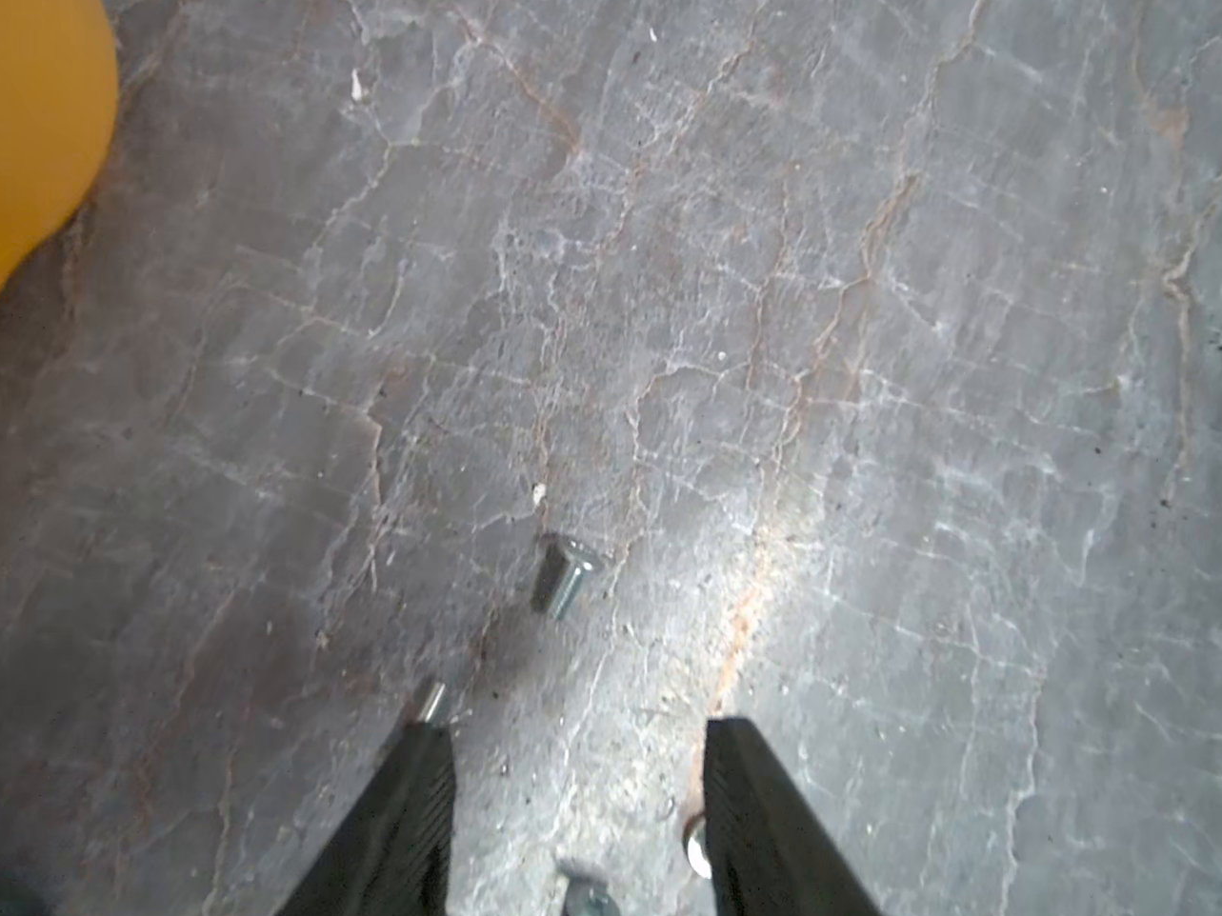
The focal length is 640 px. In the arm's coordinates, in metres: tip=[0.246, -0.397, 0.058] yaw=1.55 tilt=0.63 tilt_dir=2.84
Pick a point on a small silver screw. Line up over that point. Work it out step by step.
Small silver screw: pixel (589, 915)
Spot straight below the gripper: (528, 680)
Error right in the picture ~ 0.013 m
Error up in the picture ~ -0.043 m
Picture right, in the arm's axes = (cos(yaw), sin(yaw)) = (cos(1.55), sin(1.55)) = (0.021, 1.000)
Picture up, in the arm's axes = (-sin(yaw), cos(yaw)) = (-1.000, 0.021)
Move = error right * picture right + error up * picture up = 0.013 * (0.021, 1.000) + (-0.043) * (-1.000, 0.021) = (0.043, 0.012) m
Goal = tip + move = (0.246, -0.397) + (0.043, 0.012) = (0.289, -0.385) m
Distance to move = sqrt(0.043**2 + 0.012**2) = 0.045 m
Lined up already (within 0.02 m)? 0.045 >= 0.02, so no
